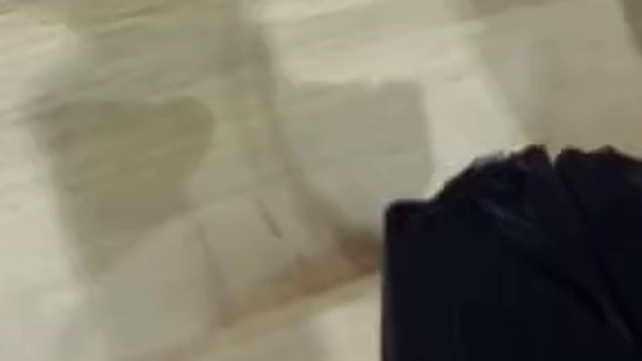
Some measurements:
(1) I want to know how far point [140, 80] is from point [548, 37].
[A] 4.1 inches
[B] 6.7 inches
Solution: [B]
(2) Estimate the camera's range to point [140, 80].
[A] 16.7 inches
[B] 7.7 inches
[C] 11.3 inches
[D] 24.5 inches
Solution: [C]
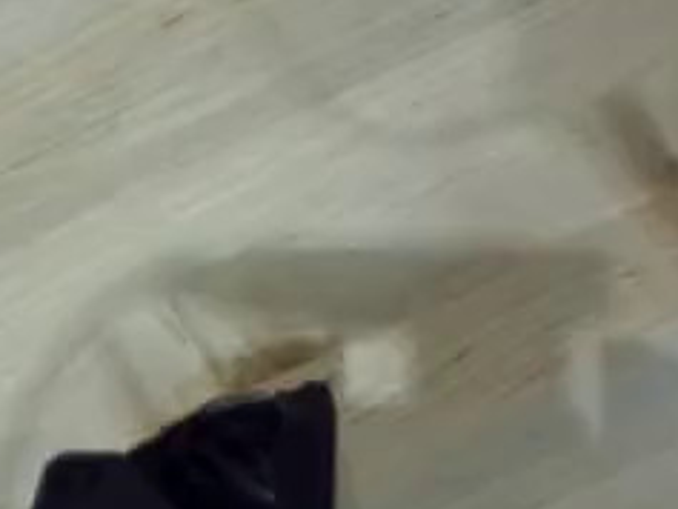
(3) I want to know how far point [582, 15] is from point [459, 356].
[A] 1.4 inches
[B] 2.8 inches
[C] 5.7 inches
Solution: [C]
(4) Estimate the camera's range to point [582, 15].
[A] 16.7 inches
[B] 8.8 inches
Solution: [A]
